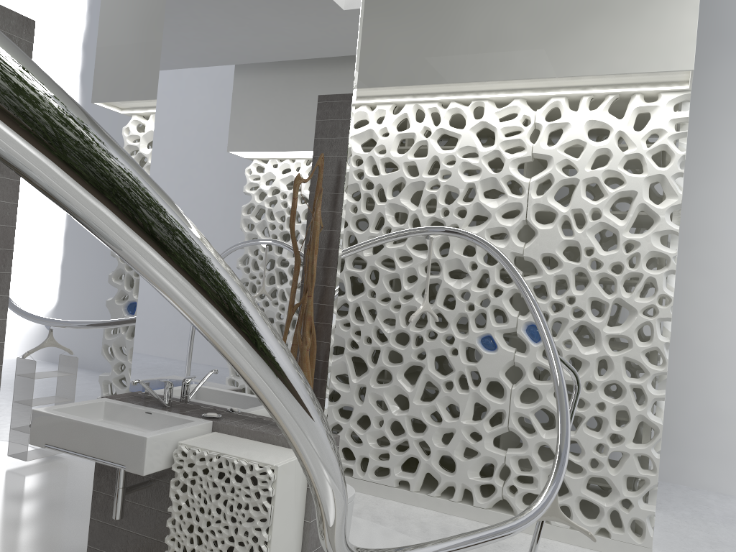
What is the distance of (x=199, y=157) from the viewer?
3042mm

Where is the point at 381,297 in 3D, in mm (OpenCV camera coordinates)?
(106, 169, 5086)

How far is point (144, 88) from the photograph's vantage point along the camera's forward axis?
5.70 m

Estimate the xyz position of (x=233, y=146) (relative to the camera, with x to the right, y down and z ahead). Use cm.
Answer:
(-62, -60, 296)

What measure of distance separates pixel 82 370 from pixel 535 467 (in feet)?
23.9

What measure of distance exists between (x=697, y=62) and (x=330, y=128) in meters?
5.07

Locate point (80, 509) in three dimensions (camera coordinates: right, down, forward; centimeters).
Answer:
(-173, 140, 383)

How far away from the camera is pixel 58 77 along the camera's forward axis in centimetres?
1009

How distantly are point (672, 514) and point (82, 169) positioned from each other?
19.2 ft

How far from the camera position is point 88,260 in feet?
31.5

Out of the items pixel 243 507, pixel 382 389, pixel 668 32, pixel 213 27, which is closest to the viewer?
pixel 243 507

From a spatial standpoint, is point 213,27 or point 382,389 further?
point 382,389

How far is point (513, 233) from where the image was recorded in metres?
4.66

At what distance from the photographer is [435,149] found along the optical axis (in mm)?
4929

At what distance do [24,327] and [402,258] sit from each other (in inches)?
295

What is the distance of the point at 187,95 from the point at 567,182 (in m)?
2.71

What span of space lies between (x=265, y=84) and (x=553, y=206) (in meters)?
2.44

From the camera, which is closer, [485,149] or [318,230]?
[318,230]

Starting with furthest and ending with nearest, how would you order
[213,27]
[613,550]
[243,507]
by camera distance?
[613,550]
[213,27]
[243,507]

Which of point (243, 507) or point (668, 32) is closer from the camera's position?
point (243, 507)

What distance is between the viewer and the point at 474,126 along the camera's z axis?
4814 mm

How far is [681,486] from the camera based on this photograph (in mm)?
6078

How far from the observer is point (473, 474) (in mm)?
4705
